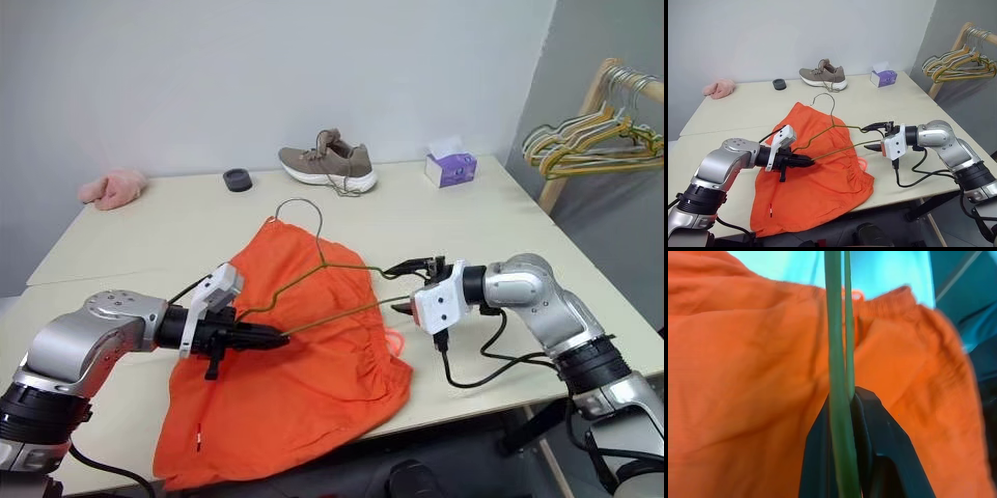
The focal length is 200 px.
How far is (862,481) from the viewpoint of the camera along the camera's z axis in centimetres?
6.5

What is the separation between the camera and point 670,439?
0.403ft

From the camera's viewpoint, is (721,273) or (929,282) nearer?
(721,273)

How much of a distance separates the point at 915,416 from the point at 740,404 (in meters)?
0.135

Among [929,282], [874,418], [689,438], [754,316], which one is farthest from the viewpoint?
[929,282]

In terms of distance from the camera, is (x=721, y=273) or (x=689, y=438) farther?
(x=721, y=273)

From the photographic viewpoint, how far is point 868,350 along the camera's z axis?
0.572 ft

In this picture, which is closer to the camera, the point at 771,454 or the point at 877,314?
the point at 771,454

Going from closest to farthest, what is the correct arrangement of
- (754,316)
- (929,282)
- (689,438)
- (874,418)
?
1. (874,418)
2. (689,438)
3. (754,316)
4. (929,282)

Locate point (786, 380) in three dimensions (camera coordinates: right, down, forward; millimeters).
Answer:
(-36, 4, 156)

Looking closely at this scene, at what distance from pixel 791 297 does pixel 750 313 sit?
40 millimetres

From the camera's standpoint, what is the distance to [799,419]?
0.148 metres

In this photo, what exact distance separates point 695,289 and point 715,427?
0.116 meters

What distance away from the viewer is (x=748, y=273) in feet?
0.604

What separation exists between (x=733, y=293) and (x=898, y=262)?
0.241 m

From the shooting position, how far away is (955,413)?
163mm

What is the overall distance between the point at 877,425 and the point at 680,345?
152mm

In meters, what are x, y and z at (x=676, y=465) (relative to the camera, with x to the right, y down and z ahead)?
(-0.094, 0.053, 0.119)

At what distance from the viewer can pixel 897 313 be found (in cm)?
20.8

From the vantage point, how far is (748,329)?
162mm

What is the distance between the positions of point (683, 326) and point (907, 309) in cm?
20.6

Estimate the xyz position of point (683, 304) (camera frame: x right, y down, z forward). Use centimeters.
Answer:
(-11.9, -5.6, 15.7)

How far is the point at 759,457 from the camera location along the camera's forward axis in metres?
0.134
